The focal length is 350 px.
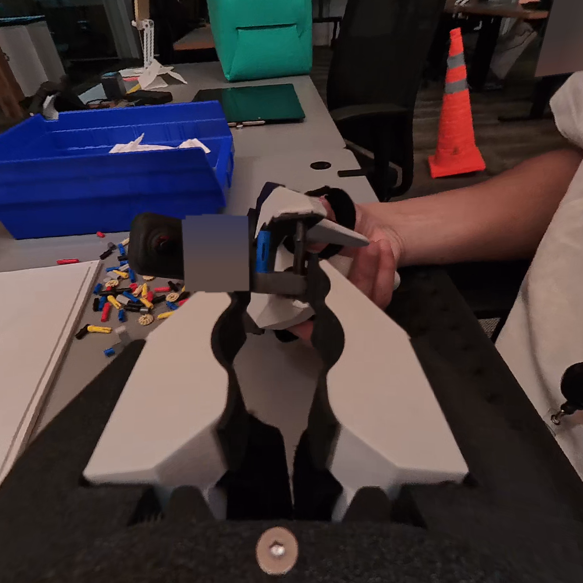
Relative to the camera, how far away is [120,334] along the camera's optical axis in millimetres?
288

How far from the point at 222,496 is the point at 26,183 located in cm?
40.9

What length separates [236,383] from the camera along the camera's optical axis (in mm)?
81

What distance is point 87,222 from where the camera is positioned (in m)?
0.445

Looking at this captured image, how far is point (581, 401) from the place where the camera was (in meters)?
0.210

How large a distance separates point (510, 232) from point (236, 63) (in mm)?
1131

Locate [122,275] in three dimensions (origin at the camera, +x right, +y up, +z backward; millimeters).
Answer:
(-184, 18, -379)

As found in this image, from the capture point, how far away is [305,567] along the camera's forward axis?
47mm

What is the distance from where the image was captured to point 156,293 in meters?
0.360

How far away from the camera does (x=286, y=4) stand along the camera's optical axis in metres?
1.090

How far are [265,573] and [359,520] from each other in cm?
1.7

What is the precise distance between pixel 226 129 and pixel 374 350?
22.15 inches

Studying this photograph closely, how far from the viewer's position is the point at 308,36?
1161 millimetres

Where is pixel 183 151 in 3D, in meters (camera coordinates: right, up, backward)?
(-0.119, 0.151, -0.387)

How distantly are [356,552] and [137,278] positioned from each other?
0.378 metres

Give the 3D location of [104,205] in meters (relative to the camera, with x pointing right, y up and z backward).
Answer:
(-0.230, 0.104, -0.429)

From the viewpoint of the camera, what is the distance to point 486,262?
0.387m
